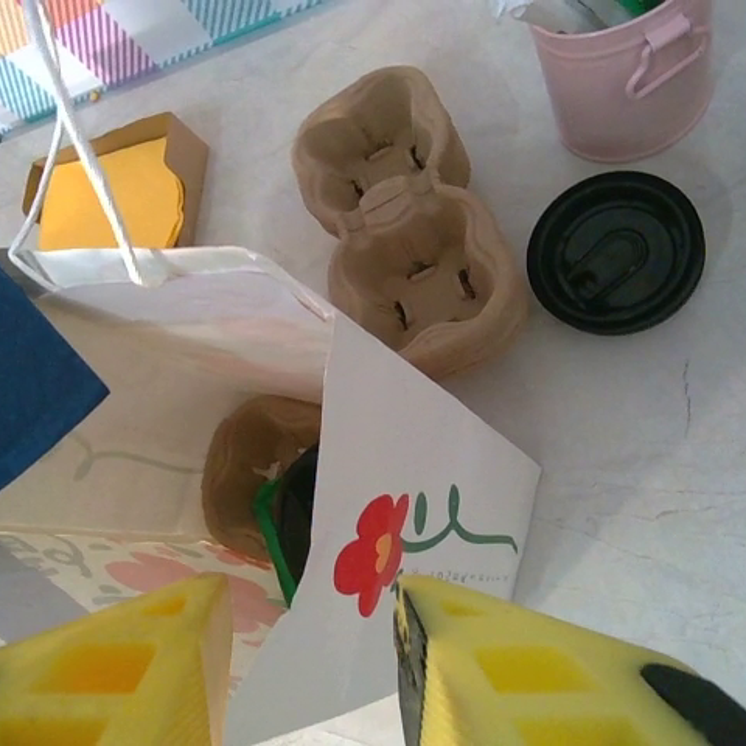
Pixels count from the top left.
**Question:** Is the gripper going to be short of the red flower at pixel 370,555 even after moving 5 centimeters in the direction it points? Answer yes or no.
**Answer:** yes

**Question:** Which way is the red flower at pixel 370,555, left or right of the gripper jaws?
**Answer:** right

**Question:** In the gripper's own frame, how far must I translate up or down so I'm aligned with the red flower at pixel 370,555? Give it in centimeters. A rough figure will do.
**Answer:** 6 centimeters down

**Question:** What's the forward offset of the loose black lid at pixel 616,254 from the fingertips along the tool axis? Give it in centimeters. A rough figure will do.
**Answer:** 28 centimeters

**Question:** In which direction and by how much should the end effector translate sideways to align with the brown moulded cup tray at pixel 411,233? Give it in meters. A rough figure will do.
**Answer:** 0.06 meters to the right

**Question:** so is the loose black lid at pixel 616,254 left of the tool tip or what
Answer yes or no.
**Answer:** no

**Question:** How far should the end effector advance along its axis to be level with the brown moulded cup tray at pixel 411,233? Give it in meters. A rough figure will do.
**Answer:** 0.31 meters

